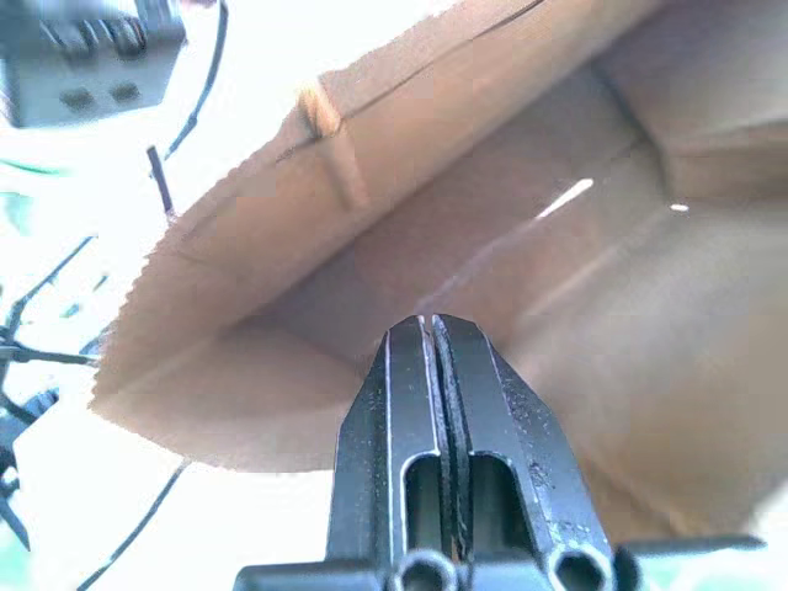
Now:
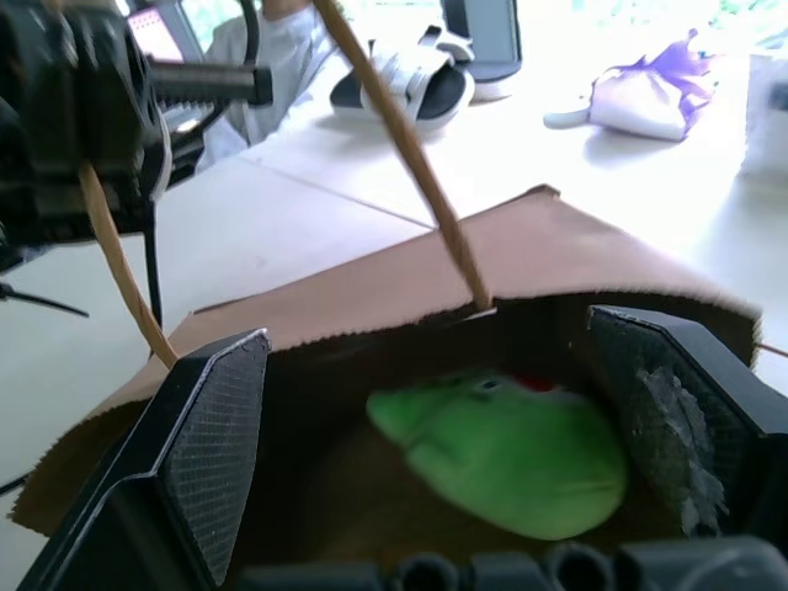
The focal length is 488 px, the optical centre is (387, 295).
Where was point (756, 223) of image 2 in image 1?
out of view
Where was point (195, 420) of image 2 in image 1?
on the gripper
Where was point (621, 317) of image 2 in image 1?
on the gripper
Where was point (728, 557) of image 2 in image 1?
on the gripper
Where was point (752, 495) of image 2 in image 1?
on the gripper
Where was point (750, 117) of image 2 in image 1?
out of view
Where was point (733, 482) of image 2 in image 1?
on the gripper
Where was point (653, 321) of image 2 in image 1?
on the gripper
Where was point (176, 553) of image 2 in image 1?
on the gripper
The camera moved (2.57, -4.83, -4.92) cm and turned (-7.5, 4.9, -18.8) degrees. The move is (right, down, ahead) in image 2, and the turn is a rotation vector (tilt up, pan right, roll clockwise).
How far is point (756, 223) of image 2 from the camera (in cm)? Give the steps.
Match in image 1: out of view, so can't triangulate
Depth by eye ≈ 31.6 cm
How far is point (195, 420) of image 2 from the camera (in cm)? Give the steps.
Match in image 1: it moves with the camera, so can't triangulate
Depth by eye ≈ 6.9 cm
